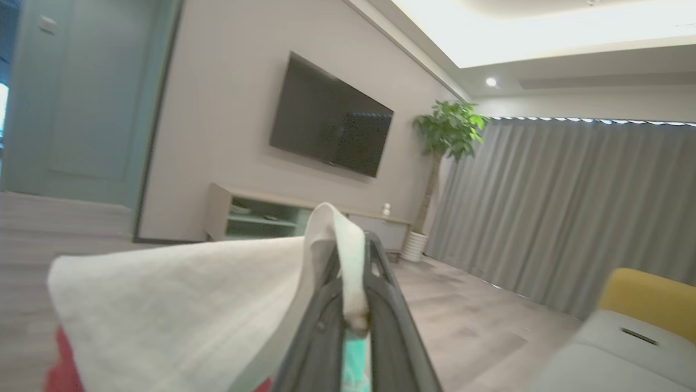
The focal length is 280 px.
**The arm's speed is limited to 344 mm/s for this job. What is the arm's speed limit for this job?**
344 mm/s

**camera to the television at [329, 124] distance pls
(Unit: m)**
The camera sees the television at [329, 124] at a depth of 2.54 m.

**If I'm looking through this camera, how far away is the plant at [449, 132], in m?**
From the lens, the plant at [449, 132] is about 3.26 m away.

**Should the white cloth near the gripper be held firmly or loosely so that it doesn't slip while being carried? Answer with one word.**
Firmly

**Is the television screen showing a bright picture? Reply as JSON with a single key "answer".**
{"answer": "no"}

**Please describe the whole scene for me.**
A gripper is in the foreground of a living room, with a white cloth at its jaws. Behind it, a dark television hangs on a pale wall above a low cabinet, with a tall leafy plant beside long grey curtains. Part of a seat with a yellow back is on the right, and a blue-green door is on the left.

